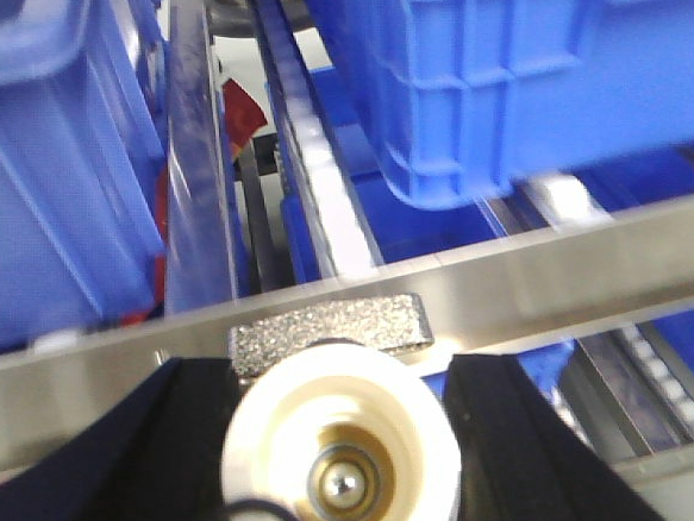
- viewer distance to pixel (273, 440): 10 cm
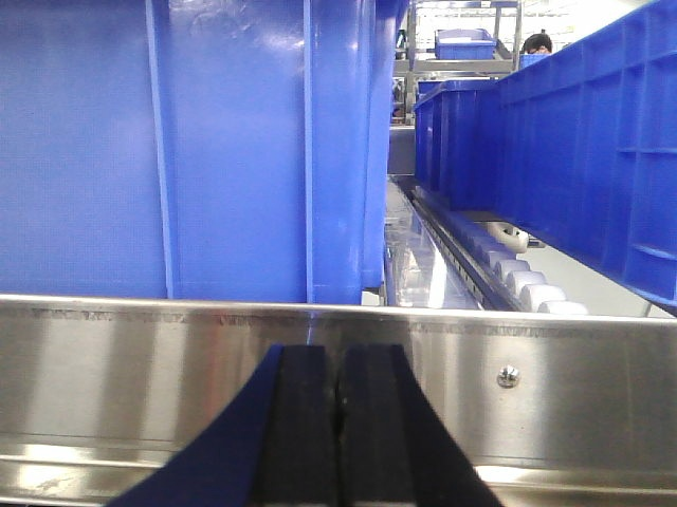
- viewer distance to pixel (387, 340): 24 cm
